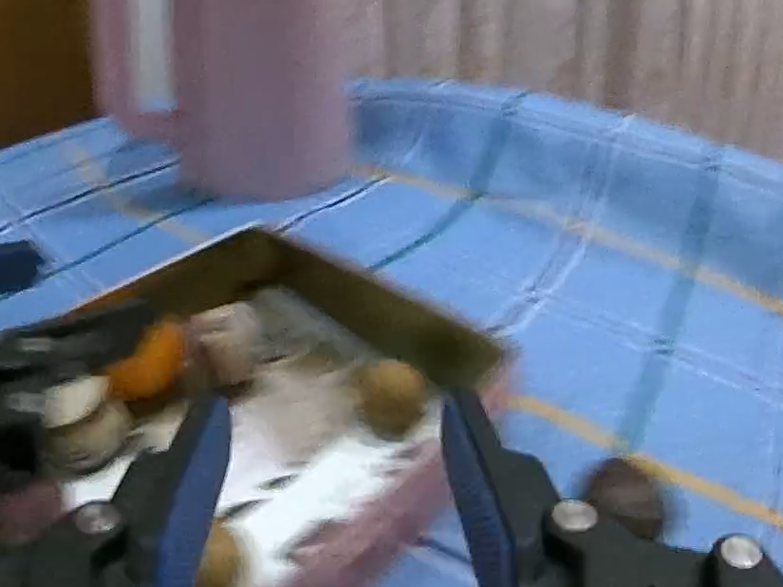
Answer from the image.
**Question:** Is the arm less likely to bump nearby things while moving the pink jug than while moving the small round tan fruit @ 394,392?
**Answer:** no

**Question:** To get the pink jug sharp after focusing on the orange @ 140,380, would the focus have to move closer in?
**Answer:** no

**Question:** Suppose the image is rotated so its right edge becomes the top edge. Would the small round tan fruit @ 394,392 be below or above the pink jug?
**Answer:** above

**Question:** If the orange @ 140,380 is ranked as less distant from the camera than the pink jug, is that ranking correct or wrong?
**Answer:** correct

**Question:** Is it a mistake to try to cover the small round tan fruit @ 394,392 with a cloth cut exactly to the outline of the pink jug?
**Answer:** no

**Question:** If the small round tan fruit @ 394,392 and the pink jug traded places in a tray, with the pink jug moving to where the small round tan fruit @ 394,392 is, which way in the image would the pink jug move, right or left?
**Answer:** right

